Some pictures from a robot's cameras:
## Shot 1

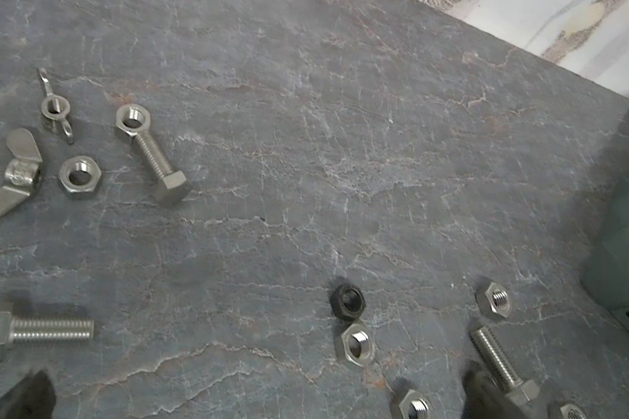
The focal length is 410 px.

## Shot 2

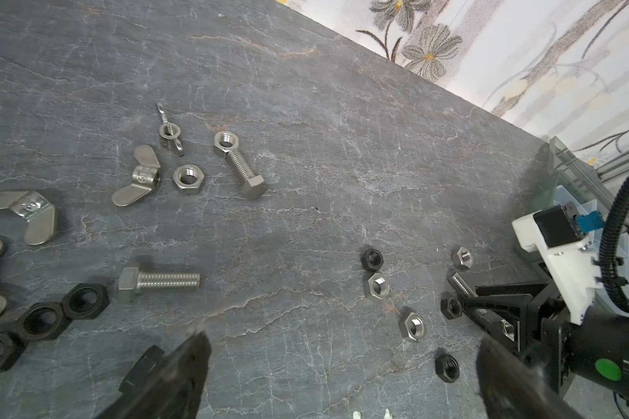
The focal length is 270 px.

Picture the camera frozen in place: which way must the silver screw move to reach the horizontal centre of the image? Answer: right
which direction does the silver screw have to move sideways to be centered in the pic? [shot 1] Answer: left
